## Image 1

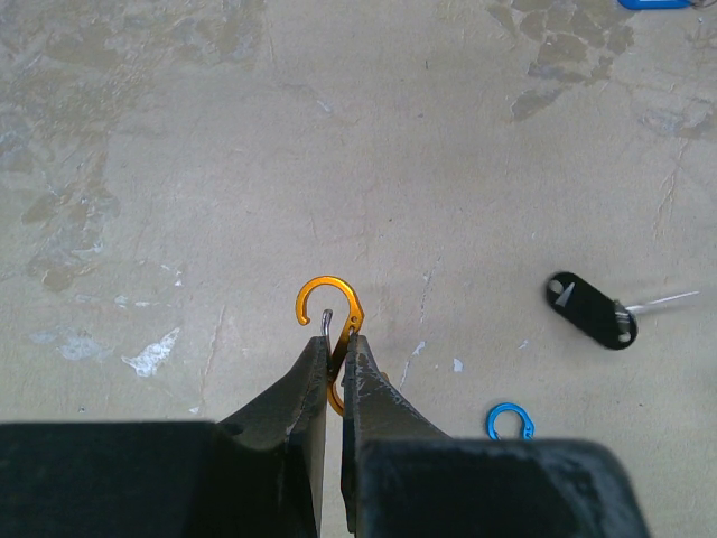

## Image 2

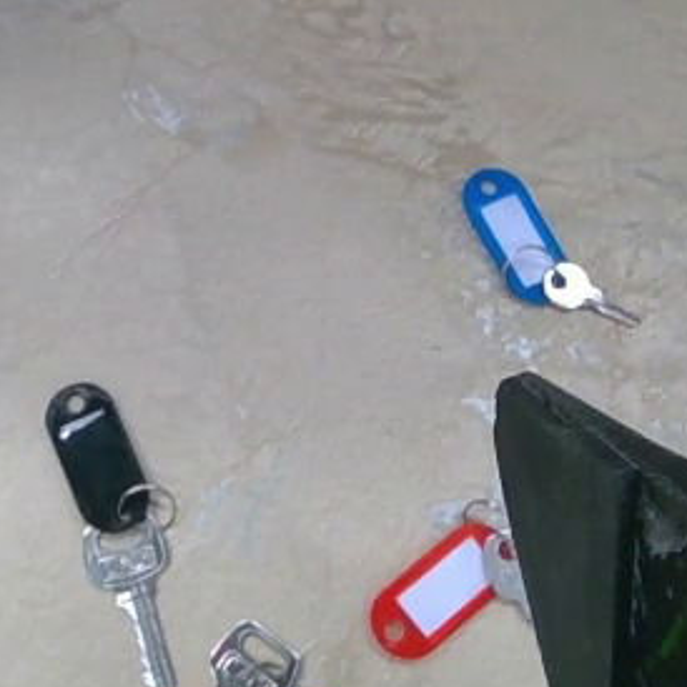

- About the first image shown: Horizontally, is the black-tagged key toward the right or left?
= right
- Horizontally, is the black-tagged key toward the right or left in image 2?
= left
